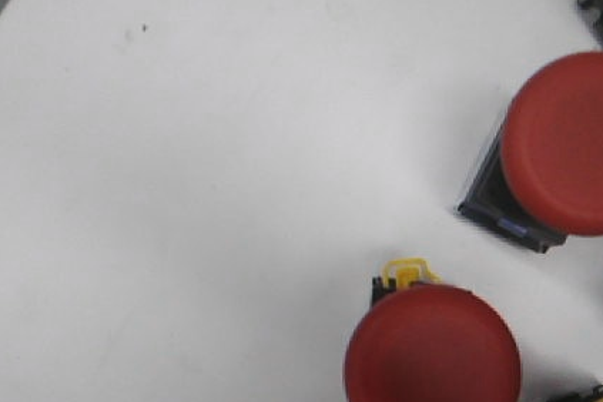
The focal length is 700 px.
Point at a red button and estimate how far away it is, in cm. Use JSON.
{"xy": [592, 136], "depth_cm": 14.9}
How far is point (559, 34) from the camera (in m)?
0.22
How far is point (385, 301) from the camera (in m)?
0.15
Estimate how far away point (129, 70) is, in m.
0.22
